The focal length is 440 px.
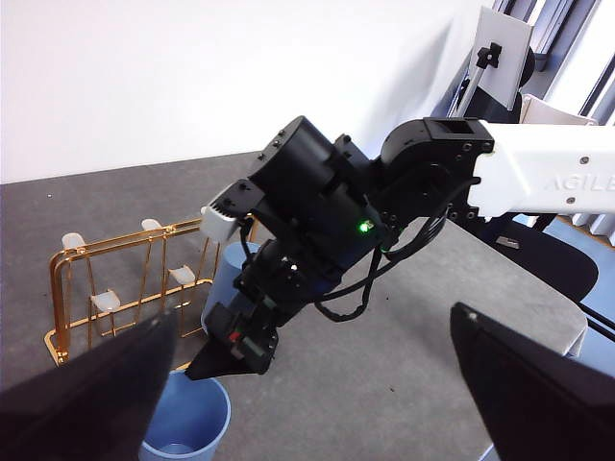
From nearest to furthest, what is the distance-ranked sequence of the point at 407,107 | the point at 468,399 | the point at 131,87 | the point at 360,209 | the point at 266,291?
the point at 360,209 → the point at 266,291 → the point at 468,399 → the point at 131,87 → the point at 407,107

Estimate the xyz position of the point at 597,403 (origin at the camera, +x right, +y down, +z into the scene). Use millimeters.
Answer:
(50, 30, 77)

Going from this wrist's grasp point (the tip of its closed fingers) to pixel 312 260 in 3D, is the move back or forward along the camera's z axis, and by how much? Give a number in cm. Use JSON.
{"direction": "forward", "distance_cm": 19.3}

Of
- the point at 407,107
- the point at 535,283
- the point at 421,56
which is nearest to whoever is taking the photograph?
the point at 535,283

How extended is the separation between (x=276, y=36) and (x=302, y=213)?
2.415 ft

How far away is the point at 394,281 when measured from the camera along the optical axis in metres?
0.786

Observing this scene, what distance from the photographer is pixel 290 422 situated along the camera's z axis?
515mm

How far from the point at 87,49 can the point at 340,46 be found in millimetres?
578

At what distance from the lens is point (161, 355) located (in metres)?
0.118

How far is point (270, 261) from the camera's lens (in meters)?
0.338

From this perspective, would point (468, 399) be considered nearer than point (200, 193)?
Yes

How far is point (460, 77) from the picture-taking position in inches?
59.60

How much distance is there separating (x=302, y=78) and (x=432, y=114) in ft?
2.217

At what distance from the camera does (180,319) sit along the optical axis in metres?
0.602

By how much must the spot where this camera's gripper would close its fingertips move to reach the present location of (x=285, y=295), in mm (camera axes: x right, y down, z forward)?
(-22, 23, 208)

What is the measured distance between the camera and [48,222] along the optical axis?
0.688m

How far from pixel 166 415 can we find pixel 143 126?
59.7 cm

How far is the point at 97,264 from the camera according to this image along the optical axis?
25.26 inches

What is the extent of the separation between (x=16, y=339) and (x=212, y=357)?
29.9cm

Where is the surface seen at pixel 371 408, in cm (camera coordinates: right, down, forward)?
(7.2, 22.6, 55.8)

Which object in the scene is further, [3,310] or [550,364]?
[3,310]

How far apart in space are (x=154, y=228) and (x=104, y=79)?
1.305 feet

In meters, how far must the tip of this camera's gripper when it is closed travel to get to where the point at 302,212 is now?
0.178

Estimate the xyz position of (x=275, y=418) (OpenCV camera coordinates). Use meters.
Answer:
(-0.046, 0.220, 0.515)

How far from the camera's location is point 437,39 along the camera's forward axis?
1.300 meters

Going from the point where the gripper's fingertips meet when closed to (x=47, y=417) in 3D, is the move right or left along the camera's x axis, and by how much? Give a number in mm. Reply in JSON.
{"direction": "left", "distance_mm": 46}
